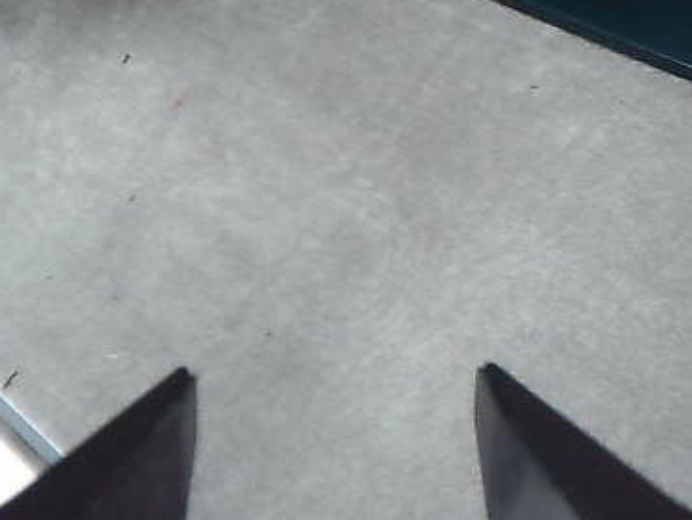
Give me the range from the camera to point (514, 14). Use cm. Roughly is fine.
36 cm
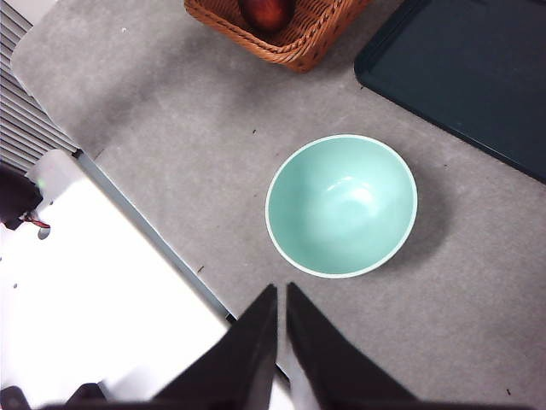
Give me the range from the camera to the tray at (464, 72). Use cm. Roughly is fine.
36 cm
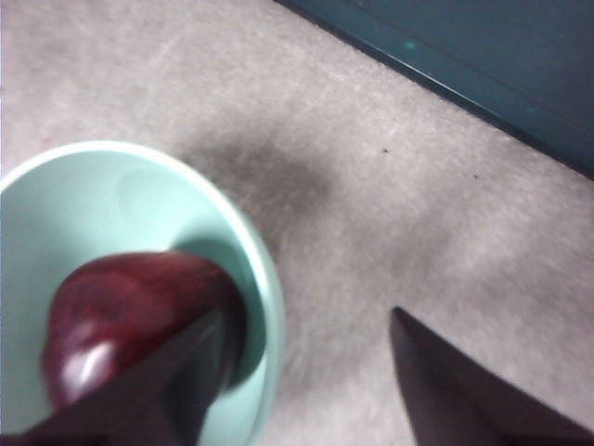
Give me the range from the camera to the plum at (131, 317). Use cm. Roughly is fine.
12 cm
